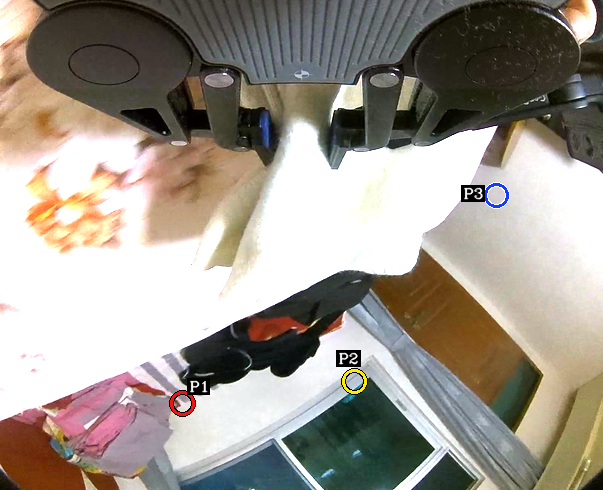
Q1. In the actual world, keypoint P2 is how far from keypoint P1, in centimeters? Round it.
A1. 119 cm

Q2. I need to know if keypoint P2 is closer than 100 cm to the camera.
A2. No

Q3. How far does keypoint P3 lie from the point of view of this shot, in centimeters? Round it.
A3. 196 cm

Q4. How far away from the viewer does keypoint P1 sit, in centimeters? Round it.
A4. 137 cm

